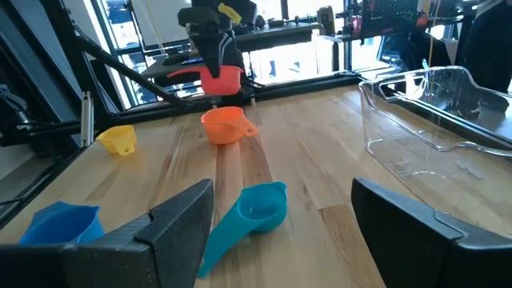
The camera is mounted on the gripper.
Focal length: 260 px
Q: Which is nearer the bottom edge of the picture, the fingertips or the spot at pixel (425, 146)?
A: the fingertips
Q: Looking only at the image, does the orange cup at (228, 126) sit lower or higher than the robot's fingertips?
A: higher
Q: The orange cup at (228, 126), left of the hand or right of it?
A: left
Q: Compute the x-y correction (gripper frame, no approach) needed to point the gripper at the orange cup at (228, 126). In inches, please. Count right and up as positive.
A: -2.9, -3.4
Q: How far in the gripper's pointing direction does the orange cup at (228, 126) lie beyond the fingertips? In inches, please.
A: 14.9
